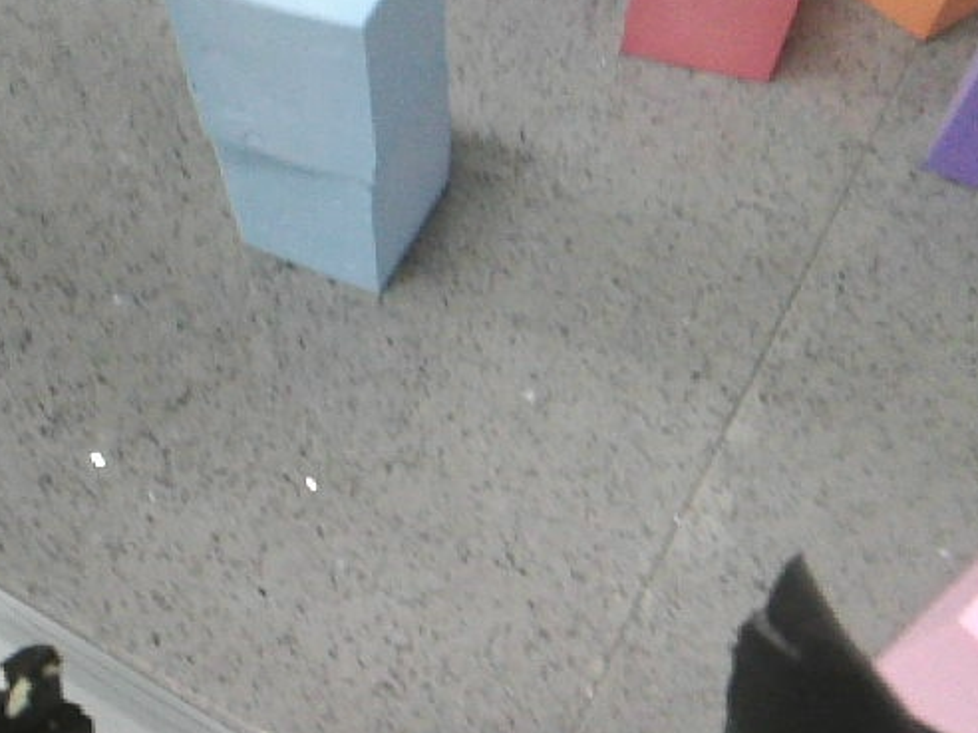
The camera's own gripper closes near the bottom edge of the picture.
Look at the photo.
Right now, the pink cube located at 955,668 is 18.7 cm from the gripper tips.
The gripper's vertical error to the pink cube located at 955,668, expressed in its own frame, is 6.6 cm down.
